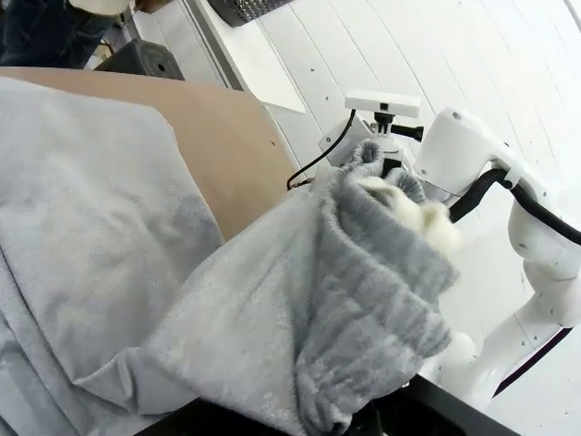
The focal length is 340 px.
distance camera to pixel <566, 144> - 142.8 centimetres
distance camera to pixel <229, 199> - 46.5 centimetres
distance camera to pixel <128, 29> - 153.9 centimetres
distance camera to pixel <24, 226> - 18.6 centimetres
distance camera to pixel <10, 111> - 19.7 centimetres
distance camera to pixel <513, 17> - 130.8 centimetres
